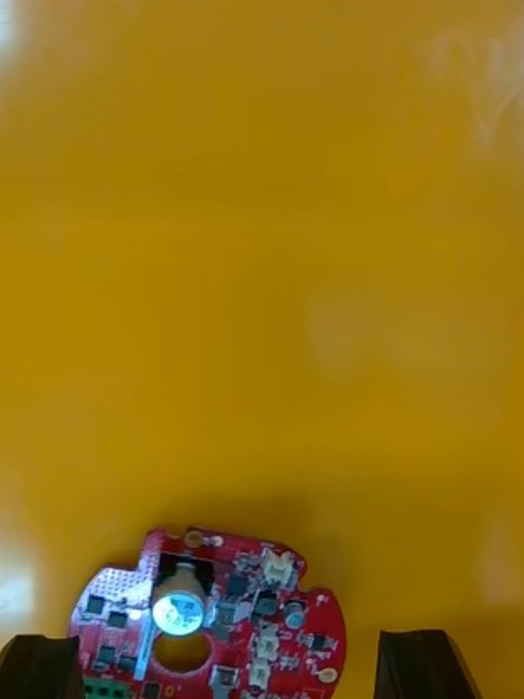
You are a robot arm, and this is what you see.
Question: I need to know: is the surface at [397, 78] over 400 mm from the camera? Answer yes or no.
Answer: no

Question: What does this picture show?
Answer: A red circuit board with a hole in it lies on a shiny yellow-orange surface, with two dark gripper fingers at the bottom edge.

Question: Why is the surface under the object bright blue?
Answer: The surface isn't blue; it is yellow-orange.

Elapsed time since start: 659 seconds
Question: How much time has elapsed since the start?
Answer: 659 seconds have elapsed since the start.

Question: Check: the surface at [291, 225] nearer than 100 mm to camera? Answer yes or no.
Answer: no

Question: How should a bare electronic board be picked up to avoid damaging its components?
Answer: Gently, by its edges

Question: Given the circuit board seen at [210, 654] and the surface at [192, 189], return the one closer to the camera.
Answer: the surface at [192, 189]

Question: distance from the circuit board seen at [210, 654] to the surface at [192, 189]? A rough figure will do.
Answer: 147 mm

